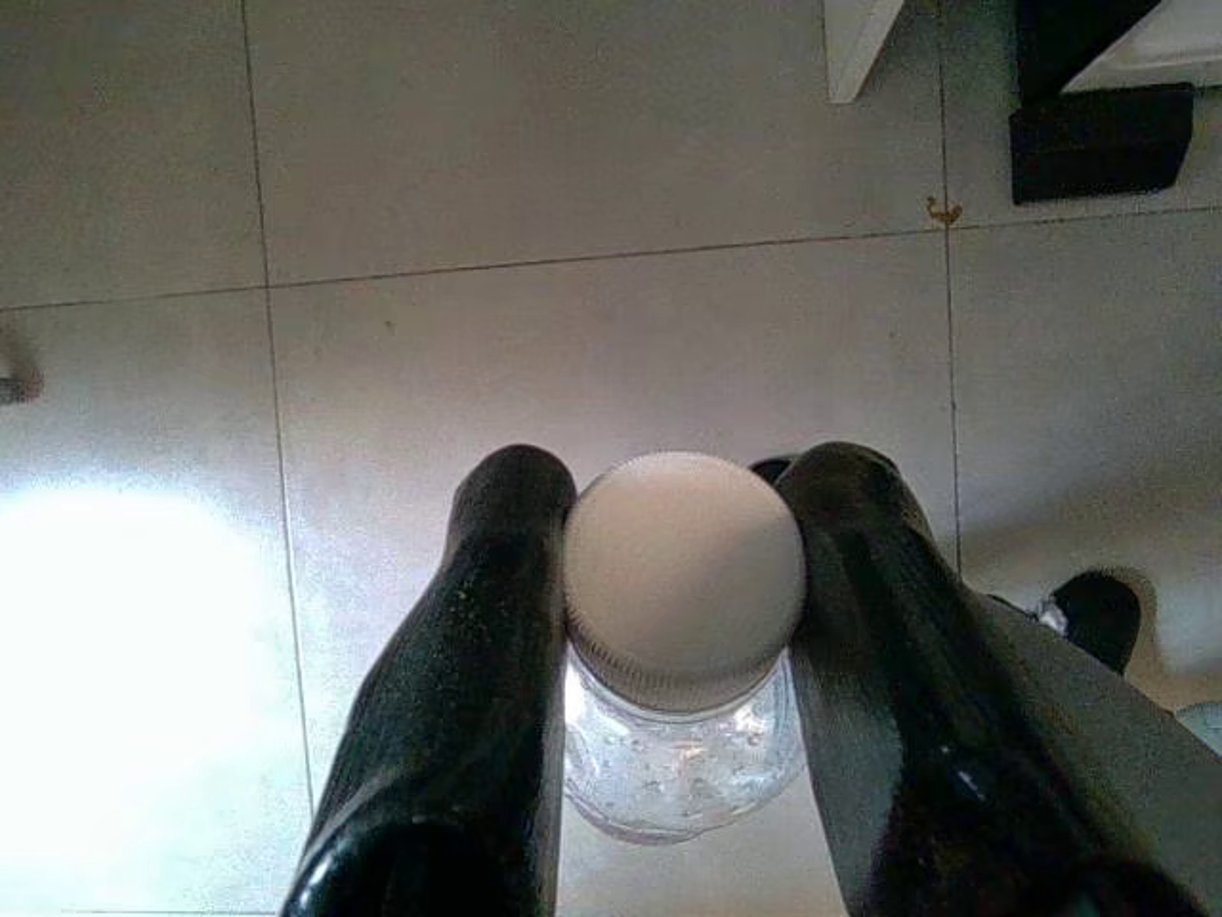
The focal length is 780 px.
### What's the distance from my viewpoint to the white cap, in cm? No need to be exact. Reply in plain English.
Around 8 cm.

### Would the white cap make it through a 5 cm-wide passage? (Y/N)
Y

